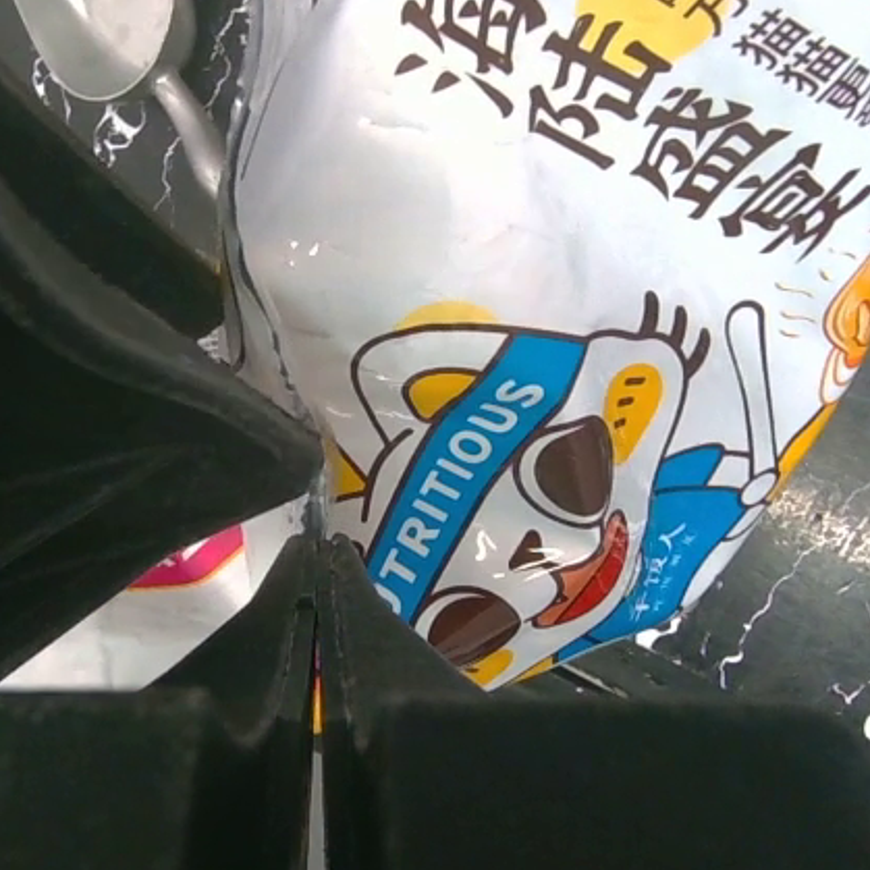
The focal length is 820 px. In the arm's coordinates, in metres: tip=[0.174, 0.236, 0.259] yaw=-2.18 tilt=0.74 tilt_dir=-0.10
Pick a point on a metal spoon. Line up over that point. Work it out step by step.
Metal spoon: pixel (102, 3)
Where the gripper would land: (367, 517)
Gap right in the image ≈ -0.212 m
Gap up in the image ≈ 0.170 m
Image right, in the arm's axes = (cos(yaw), sin(yaw)) = (cos(-2.18), sin(-2.18)) = (-0.572, -0.820)
Image up, in the arm's axes = (-sin(yaw), cos(yaw)) = (0.820, -0.572)
Move = gap right × image right + gap up × image up = -0.212 × (-0.572, -0.820) + 0.170 × (0.820, -0.572) = (0.261, 0.077) m
New position = tip + move = (0.174, 0.236) + (0.261, 0.077) = (0.435, 0.313) m
Distance to move = √(0.261² + 0.077²) = 0.272 m
Already lined up (within 0.02 m)? 0.272 ≥ 0.02, so no
